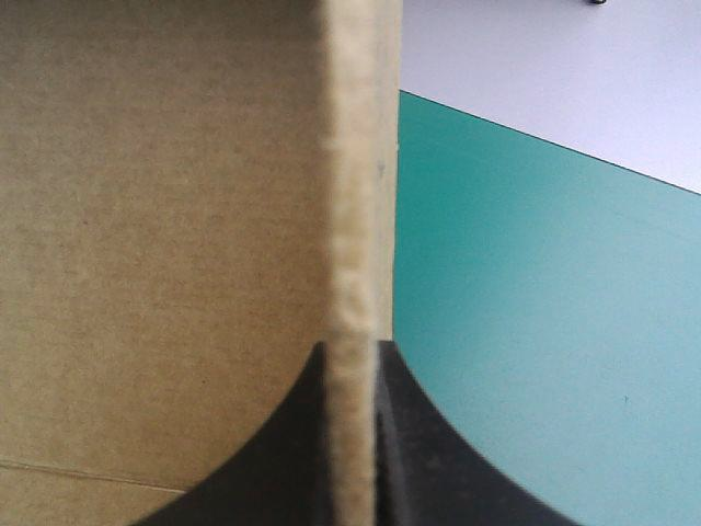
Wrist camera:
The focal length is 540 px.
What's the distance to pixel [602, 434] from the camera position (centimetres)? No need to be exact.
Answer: Looks like 41 cm.
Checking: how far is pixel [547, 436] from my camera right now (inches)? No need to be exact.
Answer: I'd say 17 in.
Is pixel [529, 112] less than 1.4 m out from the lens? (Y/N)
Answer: Y
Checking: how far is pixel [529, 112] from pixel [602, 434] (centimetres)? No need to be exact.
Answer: Around 33 cm.
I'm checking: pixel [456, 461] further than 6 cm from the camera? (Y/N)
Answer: Y
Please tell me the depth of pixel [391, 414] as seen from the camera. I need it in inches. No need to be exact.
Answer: Maybe 3 in.
